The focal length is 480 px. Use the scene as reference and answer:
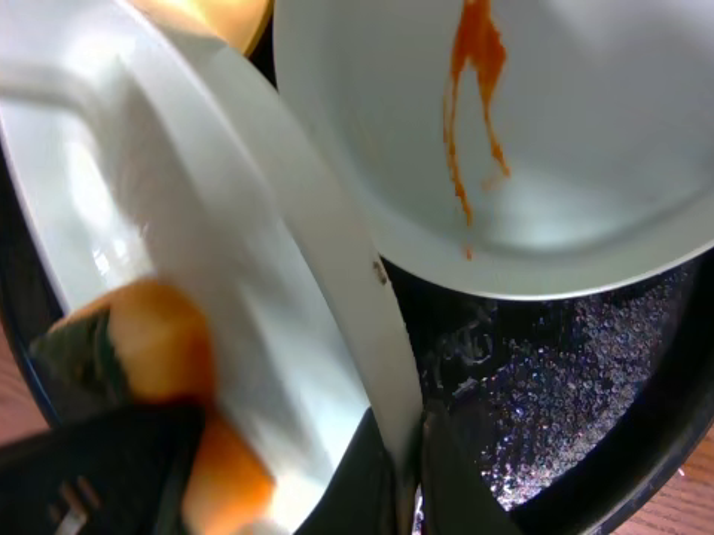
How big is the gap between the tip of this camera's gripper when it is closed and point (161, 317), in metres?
0.084

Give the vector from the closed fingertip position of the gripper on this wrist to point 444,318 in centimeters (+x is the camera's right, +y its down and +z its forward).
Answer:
(2.8, -1.4, 9.3)

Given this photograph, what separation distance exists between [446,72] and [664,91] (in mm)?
71

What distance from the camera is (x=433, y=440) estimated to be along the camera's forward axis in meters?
0.075

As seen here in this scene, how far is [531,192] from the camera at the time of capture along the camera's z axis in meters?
0.163

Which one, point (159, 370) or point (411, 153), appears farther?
point (411, 153)

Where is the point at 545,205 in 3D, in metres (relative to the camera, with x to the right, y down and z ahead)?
(0.065, -0.021, 0.162)

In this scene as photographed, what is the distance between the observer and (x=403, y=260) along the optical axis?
18.1 centimetres

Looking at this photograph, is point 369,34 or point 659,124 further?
point 369,34

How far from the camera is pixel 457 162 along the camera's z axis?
0.174m

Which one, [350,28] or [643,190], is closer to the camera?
[643,190]

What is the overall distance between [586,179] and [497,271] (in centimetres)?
4.3

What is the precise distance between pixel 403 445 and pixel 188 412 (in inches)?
3.69

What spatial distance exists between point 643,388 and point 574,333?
1.13 inches

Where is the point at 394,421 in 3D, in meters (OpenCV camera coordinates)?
(0.006, 0.025, 0.079)

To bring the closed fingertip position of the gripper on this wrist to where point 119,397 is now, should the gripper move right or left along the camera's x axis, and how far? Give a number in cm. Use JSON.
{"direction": "left", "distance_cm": 7.8}

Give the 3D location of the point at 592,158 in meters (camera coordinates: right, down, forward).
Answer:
(0.078, -0.036, 0.153)

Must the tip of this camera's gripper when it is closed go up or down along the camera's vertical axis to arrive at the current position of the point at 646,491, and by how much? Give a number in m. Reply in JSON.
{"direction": "down", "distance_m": 0.040}

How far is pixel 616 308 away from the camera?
0.530 feet

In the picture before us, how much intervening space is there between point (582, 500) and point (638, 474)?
2.3cm

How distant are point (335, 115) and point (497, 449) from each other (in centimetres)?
14.5

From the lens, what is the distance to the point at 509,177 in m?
0.166

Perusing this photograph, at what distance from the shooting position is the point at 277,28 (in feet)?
0.621

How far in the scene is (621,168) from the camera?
15.0 cm

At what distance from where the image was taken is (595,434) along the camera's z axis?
0.546ft
